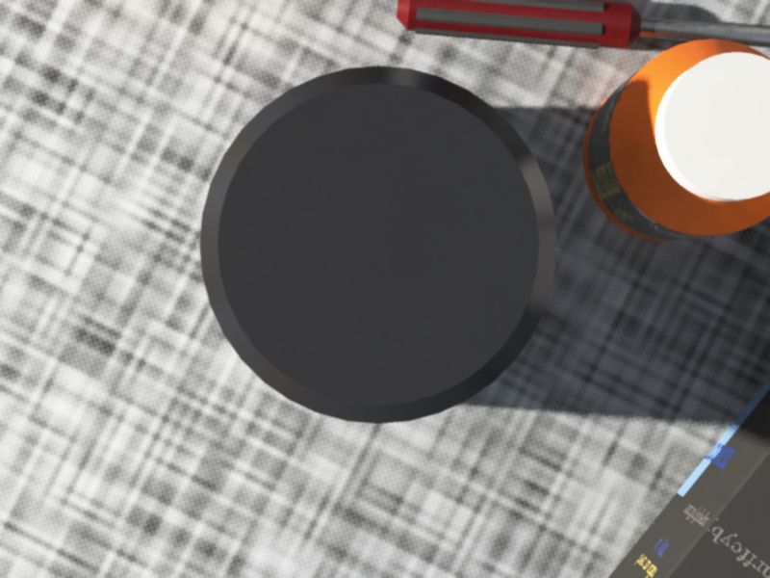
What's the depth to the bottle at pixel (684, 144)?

450 mm

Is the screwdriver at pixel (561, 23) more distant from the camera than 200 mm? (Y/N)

Y

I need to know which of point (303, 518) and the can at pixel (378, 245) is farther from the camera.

Point (303, 518)

